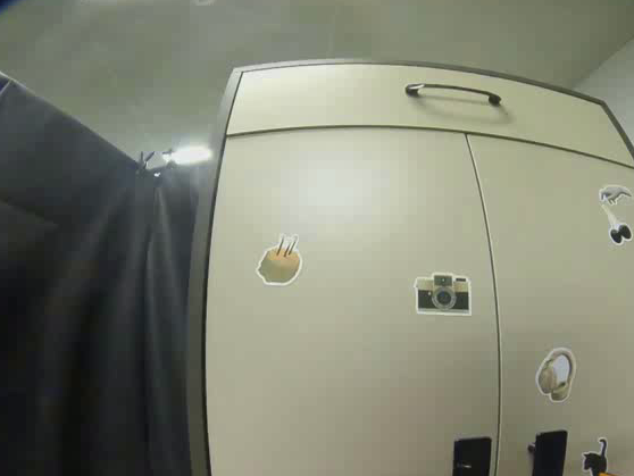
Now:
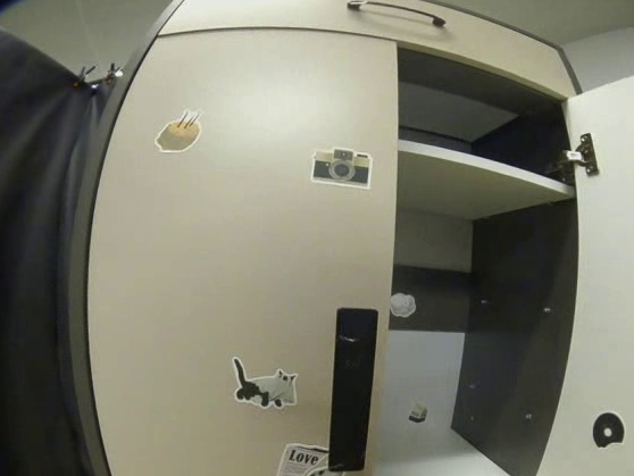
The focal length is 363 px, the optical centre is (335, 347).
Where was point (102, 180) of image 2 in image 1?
[208, 310]
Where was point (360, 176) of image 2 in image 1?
[462, 302]
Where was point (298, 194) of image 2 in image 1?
[406, 327]
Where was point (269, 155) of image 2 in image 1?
[373, 284]
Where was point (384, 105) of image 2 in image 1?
[470, 214]
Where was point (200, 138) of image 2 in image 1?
[302, 267]
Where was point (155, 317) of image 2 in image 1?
[277, 446]
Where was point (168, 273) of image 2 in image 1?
[288, 406]
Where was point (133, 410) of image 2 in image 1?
out of view
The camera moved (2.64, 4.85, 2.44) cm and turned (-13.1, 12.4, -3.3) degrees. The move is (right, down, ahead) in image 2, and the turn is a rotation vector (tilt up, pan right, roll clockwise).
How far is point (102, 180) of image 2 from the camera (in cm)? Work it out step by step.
In image 1: (208, 310)
Lens distortion: too large to triangulate
Depth by eye: about 21.7 cm
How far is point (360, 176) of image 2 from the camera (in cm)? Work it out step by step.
In image 1: (462, 302)
Lens distortion: too large to triangulate
Depth by eye: about 26.2 cm
